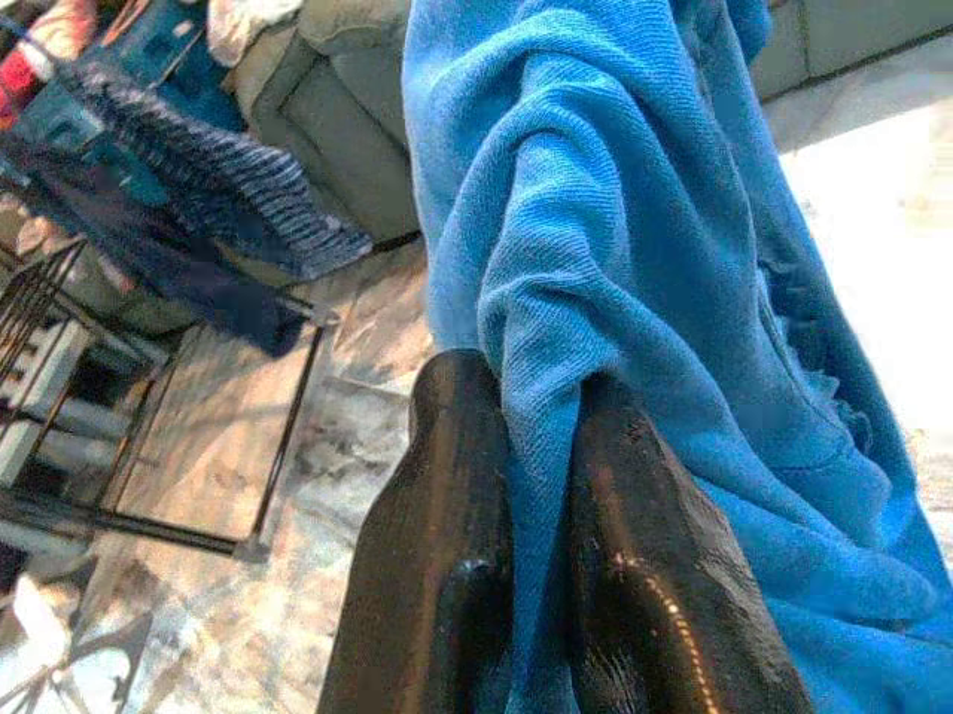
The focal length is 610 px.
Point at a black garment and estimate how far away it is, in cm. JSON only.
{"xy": [240, 311], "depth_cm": 81.9}
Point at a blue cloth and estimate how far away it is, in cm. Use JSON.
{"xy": [614, 223], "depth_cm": 8.2}
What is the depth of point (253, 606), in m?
1.163
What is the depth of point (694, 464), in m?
0.098
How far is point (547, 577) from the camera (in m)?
0.068
